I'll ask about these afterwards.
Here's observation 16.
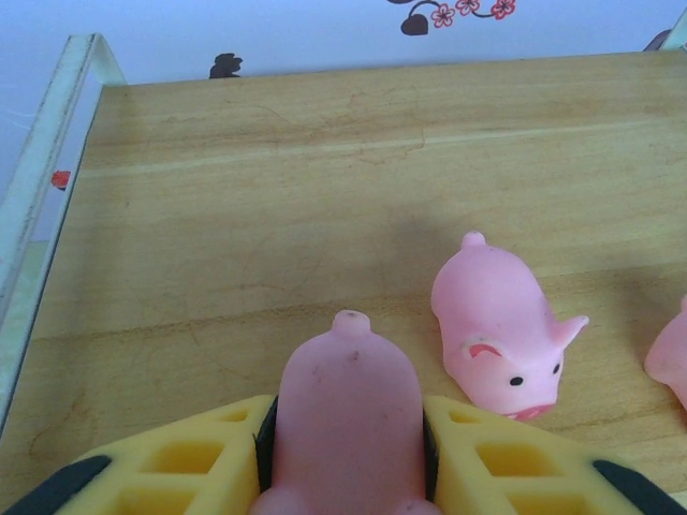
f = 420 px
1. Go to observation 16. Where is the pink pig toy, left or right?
right
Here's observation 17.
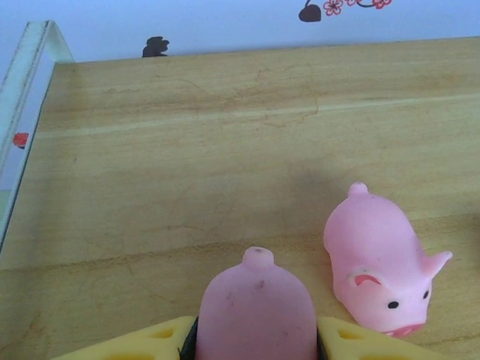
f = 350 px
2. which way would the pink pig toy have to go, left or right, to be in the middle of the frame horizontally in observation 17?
left
